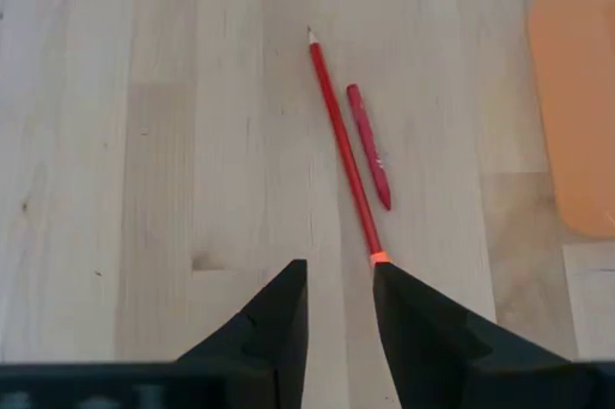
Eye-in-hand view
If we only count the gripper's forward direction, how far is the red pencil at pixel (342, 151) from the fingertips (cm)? about 15.9 cm
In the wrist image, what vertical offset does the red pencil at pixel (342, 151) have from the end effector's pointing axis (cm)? up 0.4 cm
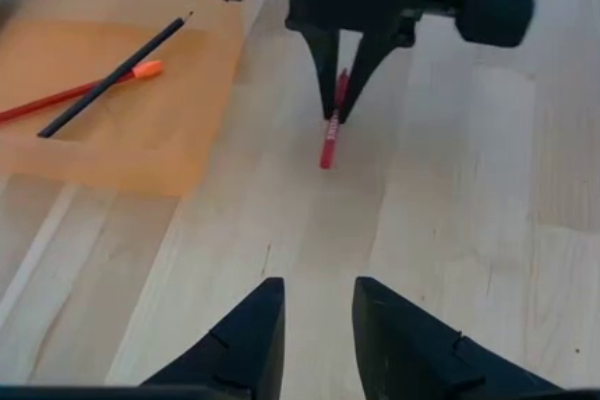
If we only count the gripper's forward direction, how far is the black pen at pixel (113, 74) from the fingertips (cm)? about 29.9 cm
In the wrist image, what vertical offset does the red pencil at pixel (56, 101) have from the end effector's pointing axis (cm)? up 2.7 cm
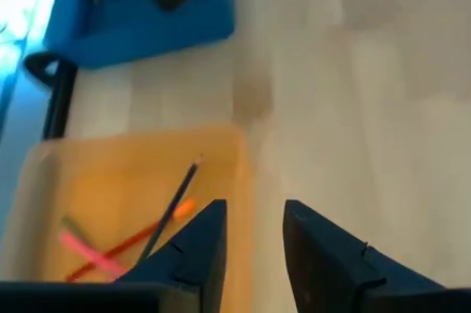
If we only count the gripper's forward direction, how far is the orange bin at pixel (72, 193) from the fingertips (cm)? about 29.4 cm
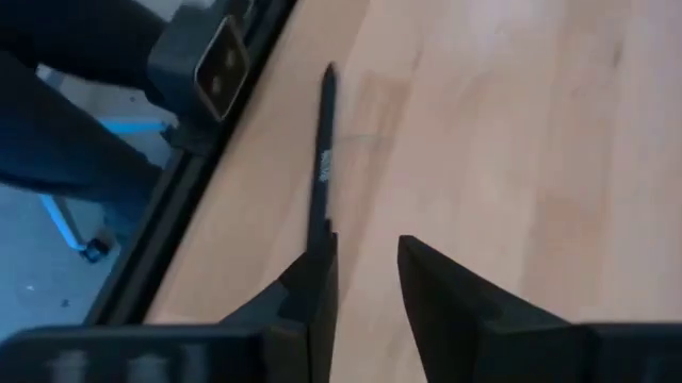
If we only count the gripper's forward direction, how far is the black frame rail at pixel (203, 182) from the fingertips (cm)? about 9.9 cm
